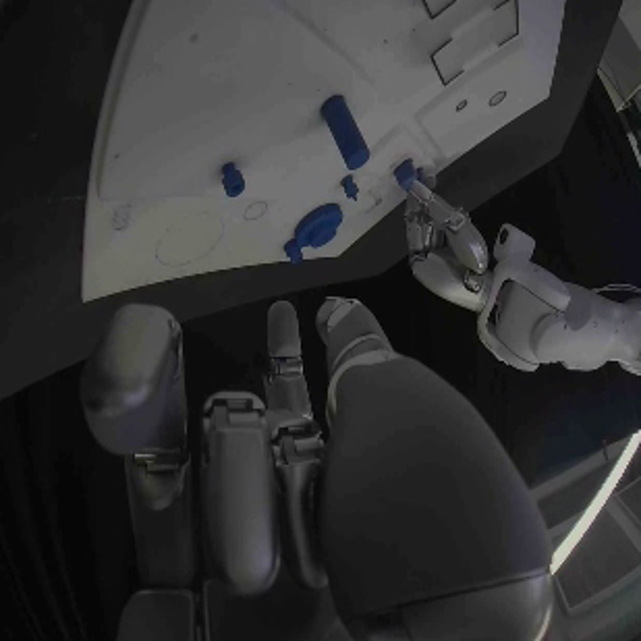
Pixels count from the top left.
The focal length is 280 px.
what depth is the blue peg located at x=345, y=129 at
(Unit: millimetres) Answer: Somewhere near 159 mm.
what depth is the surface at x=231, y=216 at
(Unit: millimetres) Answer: Somewhere near 235 mm.
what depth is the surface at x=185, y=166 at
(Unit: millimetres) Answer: Somewhere near 147 mm.
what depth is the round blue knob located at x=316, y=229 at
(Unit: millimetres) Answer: Somewhere near 319 mm.
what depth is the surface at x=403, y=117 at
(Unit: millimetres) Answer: Somewhere near 223 mm.
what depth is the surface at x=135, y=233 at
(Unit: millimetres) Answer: Somewhere near 179 mm.
